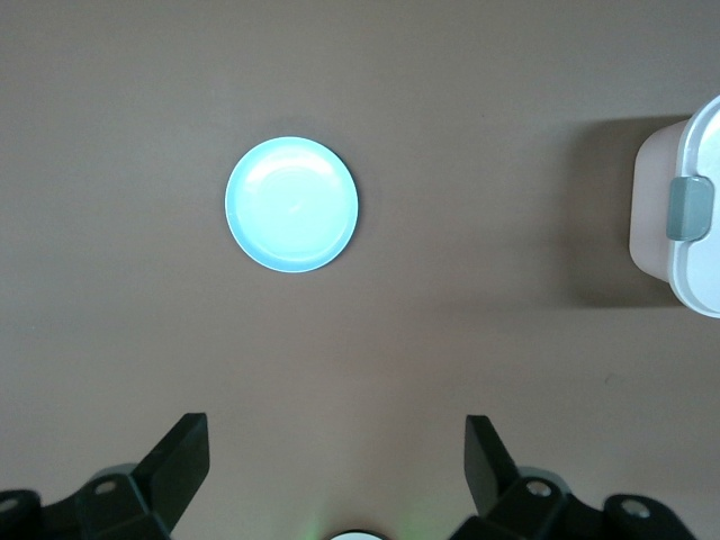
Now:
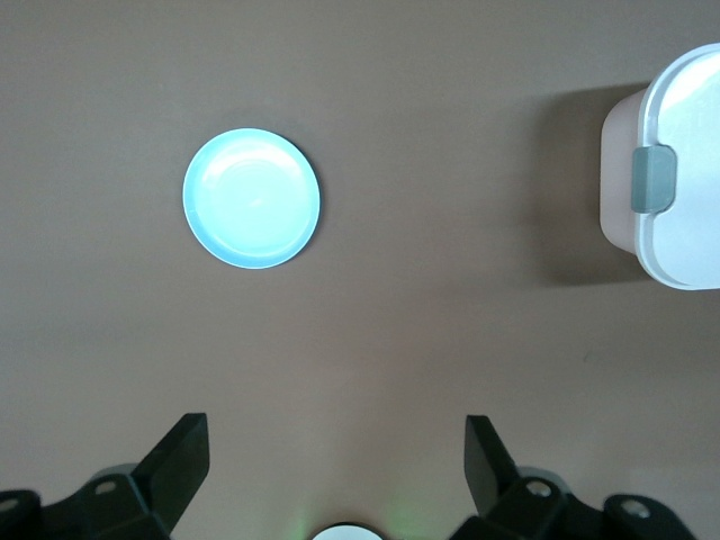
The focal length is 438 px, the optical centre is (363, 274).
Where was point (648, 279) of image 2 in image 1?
[679, 306]
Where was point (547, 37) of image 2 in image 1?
[587, 67]
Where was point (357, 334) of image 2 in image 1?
[383, 343]
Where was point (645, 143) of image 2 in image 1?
[683, 173]
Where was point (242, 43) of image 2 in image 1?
[293, 55]
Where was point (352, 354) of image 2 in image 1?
[377, 362]
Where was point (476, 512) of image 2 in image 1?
on the gripper
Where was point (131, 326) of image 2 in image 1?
[162, 321]
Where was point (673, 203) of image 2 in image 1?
[708, 232]
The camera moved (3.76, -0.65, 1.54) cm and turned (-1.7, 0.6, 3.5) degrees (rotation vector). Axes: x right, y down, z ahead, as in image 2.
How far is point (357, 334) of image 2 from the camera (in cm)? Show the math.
Match in image 1: (383, 343)
Lens distortion: small
Without the rotation = (383, 343) rotated by (1.7, -0.6, -3.5) degrees = (382, 329)
Shift in x = 382 - 357 = 25 px
Pixels from centre = 382 - 363 = 19 px
Depth = (focal length * move right - pixels from centre * move ahead) / shift = (438 * 3.76 - 19 * 1.54) / 25 = (1646.88 - 29.26) / 25 = 1617.62 / 25 = 64.7 cm
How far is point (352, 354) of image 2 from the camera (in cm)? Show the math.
Match in image 1: (377, 362)
Lens distortion: small
Without the rotation = (377, 362) rotated by (1.7, -0.6, -3.5) degrees = (377, 348)
Shift in x = 377 - 352 = 25 px
Pixels from centre = 377 - 363 = 14 px
Depth = (focal length * move right - pixels from centre * move ahead) / shift = (438 * 3.76 - 14 * 1.54) / 25 = (1646.88 - 21.56) / 25 = 1625.32 / 25 = 65.0 cm
